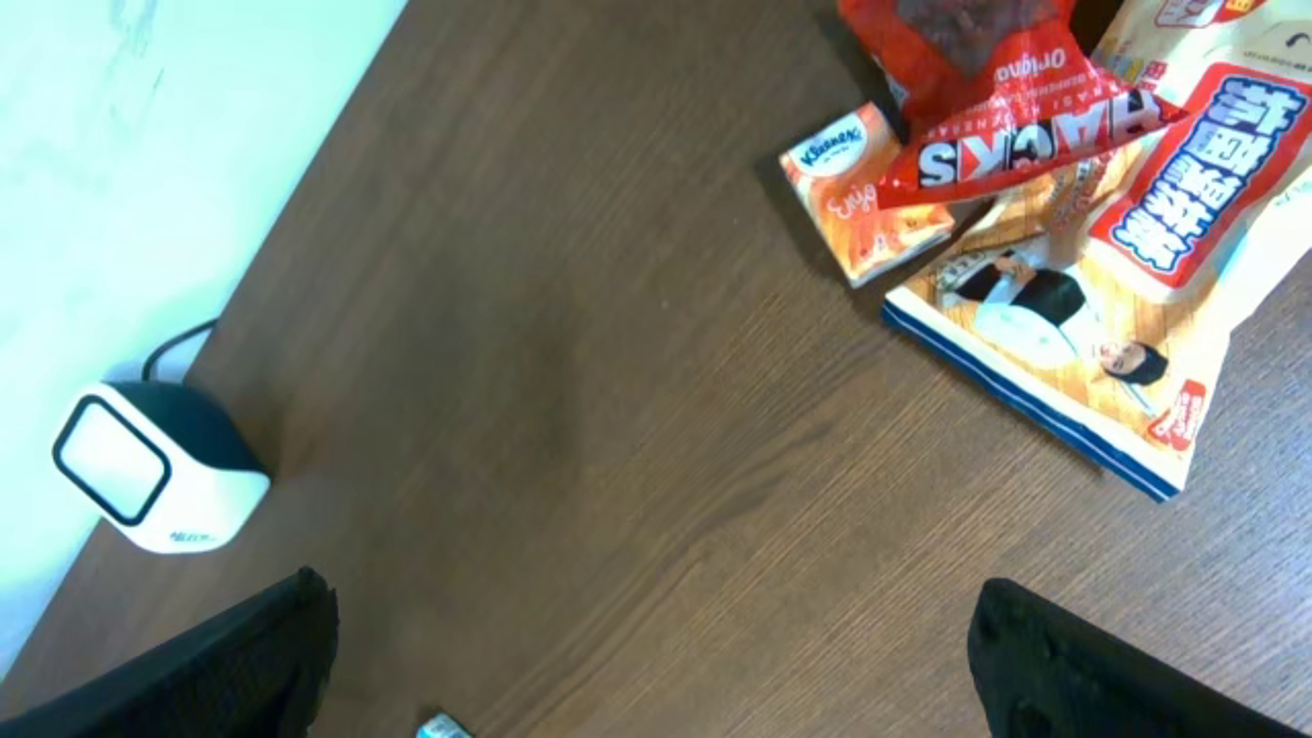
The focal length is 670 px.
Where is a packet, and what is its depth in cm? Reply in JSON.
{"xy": [835, 165], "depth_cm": 32.1}
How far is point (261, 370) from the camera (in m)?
0.525
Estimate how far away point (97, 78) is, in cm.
38.5
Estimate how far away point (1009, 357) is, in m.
0.277
